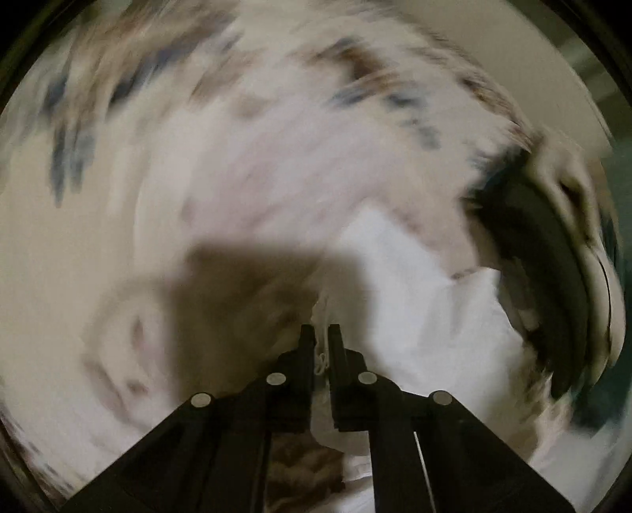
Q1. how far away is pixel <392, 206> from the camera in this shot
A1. Approx. 0.170 m

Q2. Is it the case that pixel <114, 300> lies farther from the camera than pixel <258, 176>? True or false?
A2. False

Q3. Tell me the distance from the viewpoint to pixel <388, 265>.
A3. Approx. 0.156 m

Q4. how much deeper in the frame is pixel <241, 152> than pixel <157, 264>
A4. Approx. 0.026 m

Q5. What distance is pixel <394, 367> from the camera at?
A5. Approx. 0.140 m

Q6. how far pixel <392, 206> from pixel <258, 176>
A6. Approx. 0.098 m

